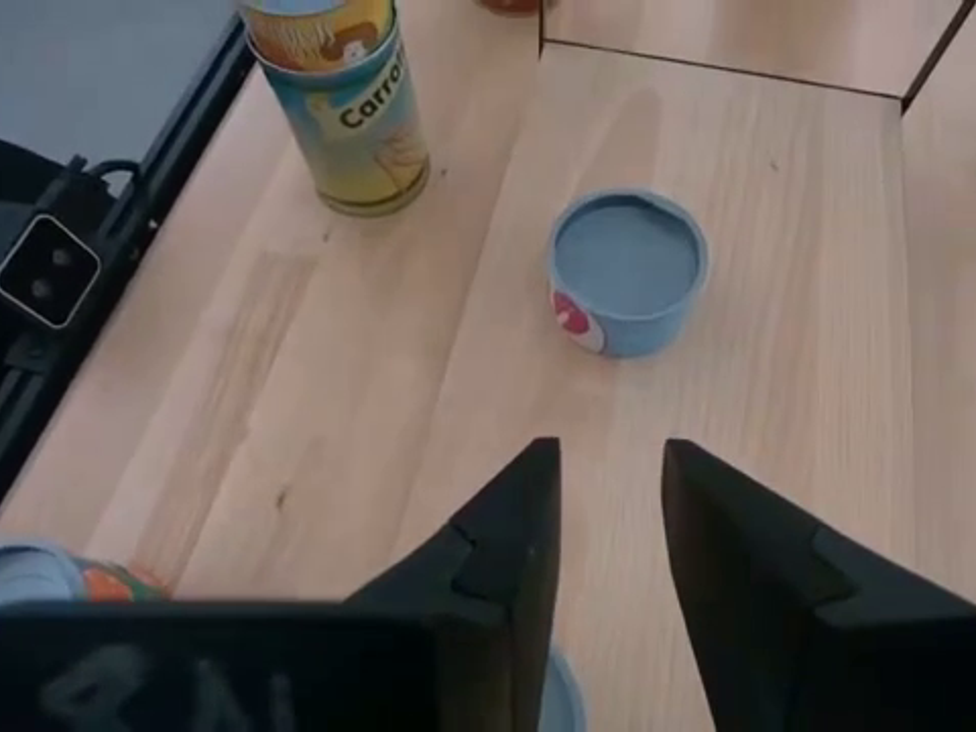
After a horizontal flip of the image, would the small can at pixel [314, 33] sit on the left side of the short salmon can at pixel [1, 576]?
Yes

Which half of a mirrored copy of this photo contains the short salmon can at pixel [1, 576], left or right?
Right

Sorting the small can at pixel [314, 33] and the short salmon can at pixel [1, 576] by pixel row counted from the top, largest first, which ends up first in the list: the short salmon can at pixel [1, 576] or the small can at pixel [314, 33]?
The short salmon can

